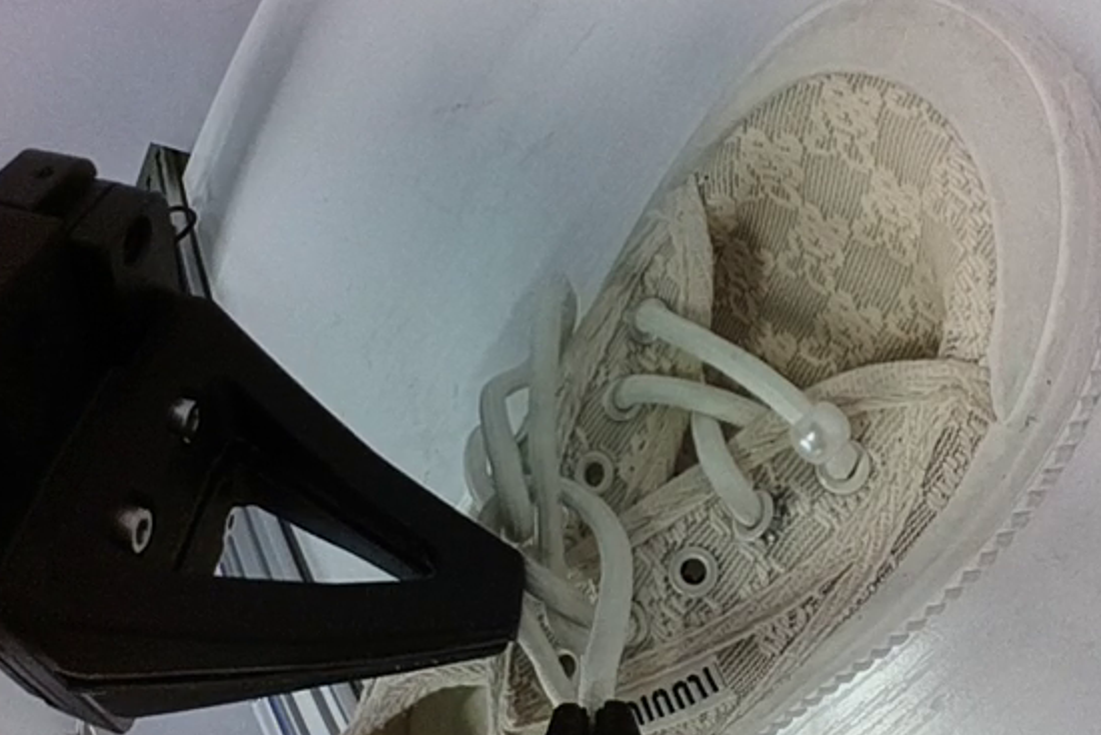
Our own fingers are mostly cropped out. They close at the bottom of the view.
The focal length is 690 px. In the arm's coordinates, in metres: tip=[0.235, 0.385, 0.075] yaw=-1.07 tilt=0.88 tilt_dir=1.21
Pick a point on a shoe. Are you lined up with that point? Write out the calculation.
Shoe: at (901, 217)
Going straight down, the gripper lands at: (683, 691)
Error right in the picture ≈ 0.038 m
Error up in the picture ≈ 0.080 m
Picture right, in the arm's axes = (cos(yaw), sin(yaw)) = (cos(-1.07), sin(-1.07)) = (0.480, -0.877)
Picture up, in the arm's axes = (-sin(yaw), cos(yaw)) = (0.877, 0.480)
Move = error right * picture right + error up * picture up = 0.038 * (0.480, -0.877) + 0.080 * (0.877, 0.480) = (0.088, 0.005) m
Goal = tip + move = (0.235, 0.385) + (0.088, 0.005) = (0.323, 0.390) m
Distance to move = sqrt(0.088^2 + 0.005^2) = 0.088 m
Lined up (within 0.02 m)? 0.088 >= 0.02, so no
